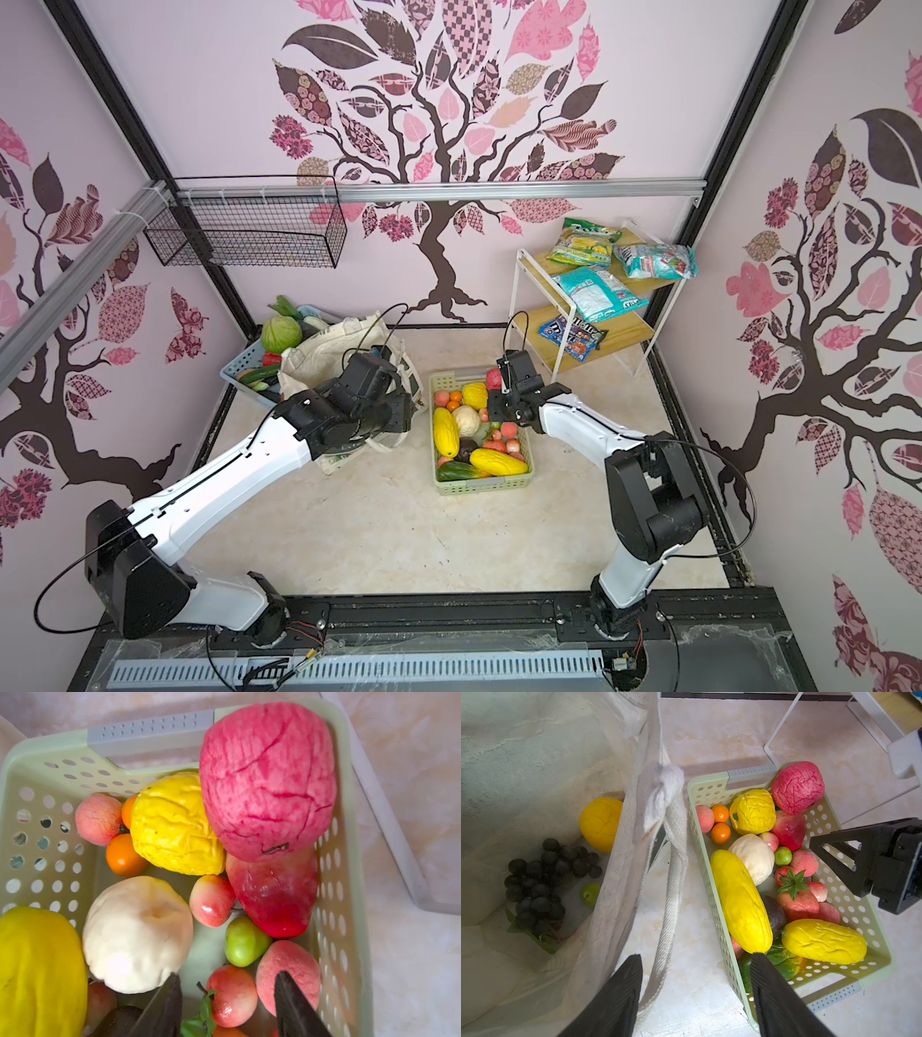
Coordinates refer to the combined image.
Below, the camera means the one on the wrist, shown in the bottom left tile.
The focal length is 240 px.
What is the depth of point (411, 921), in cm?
16.6
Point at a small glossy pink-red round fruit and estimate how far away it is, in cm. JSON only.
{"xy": [233, 998], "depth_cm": 15.0}
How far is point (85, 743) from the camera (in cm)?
14.4
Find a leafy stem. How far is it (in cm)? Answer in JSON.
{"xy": [200, 1019], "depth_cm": 14.4}
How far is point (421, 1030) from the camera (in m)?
0.16
